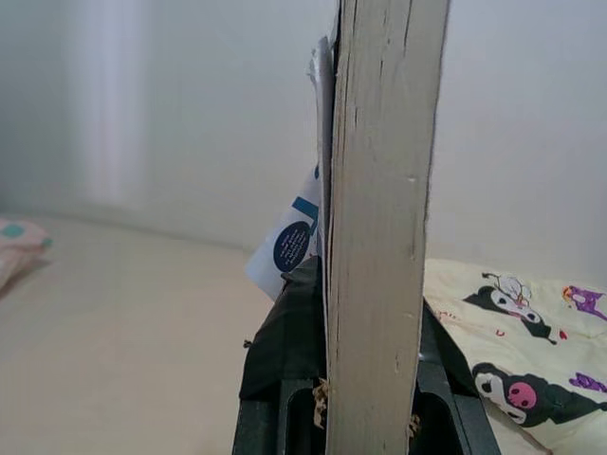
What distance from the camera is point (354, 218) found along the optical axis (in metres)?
0.06

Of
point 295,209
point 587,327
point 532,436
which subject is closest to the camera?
point 295,209

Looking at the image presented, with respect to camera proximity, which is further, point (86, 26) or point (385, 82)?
point (86, 26)

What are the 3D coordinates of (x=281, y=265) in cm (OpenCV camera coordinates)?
(-1.1, 2.2, 20.1)

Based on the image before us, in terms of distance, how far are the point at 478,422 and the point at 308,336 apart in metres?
0.03

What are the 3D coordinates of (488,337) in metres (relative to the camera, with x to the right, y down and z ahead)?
(0.372, 0.228, 0.759)

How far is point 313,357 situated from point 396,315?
0.058 ft

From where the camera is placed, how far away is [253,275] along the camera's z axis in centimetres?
20.8

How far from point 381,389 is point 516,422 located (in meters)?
0.70

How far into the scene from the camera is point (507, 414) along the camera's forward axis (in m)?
0.62

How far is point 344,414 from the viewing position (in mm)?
64

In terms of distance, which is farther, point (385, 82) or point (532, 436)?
point (532, 436)

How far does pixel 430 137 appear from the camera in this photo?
0.198 feet

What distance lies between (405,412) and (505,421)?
708 millimetres

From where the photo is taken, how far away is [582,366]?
2.410 ft

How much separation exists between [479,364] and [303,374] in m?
0.71

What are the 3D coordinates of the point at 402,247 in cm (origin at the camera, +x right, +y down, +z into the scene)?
(1.6, 0.4, 6.2)

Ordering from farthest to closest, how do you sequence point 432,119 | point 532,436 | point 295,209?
point 532,436 → point 295,209 → point 432,119

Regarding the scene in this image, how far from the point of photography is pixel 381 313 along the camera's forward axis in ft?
0.20

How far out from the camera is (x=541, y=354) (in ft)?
2.44

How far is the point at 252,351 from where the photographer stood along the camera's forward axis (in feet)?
0.24

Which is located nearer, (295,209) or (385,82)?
(385,82)

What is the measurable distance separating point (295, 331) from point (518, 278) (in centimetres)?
111.0
